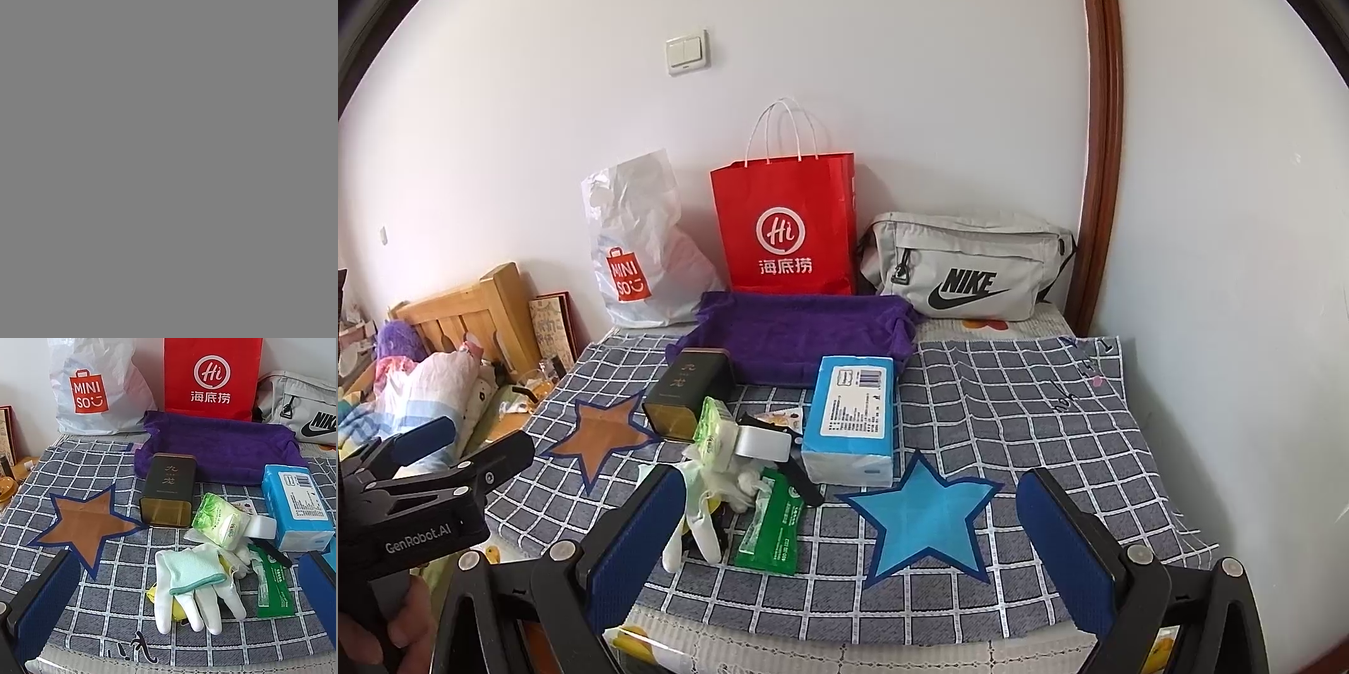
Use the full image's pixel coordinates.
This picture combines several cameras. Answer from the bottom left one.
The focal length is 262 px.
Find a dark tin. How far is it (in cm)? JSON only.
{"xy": [171, 489], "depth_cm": 39.4}
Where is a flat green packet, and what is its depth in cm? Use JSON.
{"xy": [273, 587], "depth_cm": 31.9}
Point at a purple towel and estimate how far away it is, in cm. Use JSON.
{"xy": [220, 451], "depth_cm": 59.0}
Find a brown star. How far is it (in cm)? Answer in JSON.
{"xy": [86, 523], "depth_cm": 40.3}
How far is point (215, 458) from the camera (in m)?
0.568
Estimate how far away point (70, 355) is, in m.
0.465
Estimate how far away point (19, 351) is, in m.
0.618
